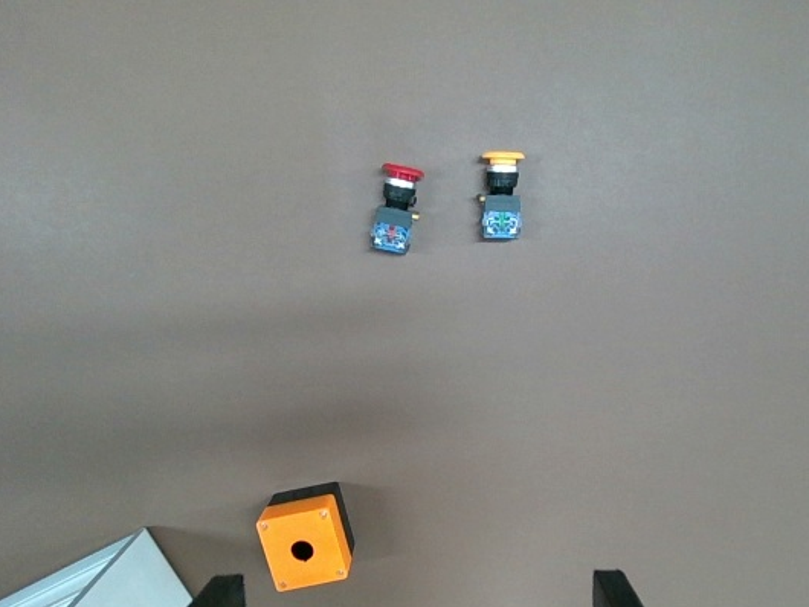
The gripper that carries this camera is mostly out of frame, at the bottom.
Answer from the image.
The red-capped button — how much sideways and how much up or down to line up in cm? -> 3.8 cm to the left; 19.1 cm up
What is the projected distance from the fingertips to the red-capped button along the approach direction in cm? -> 38.3 cm
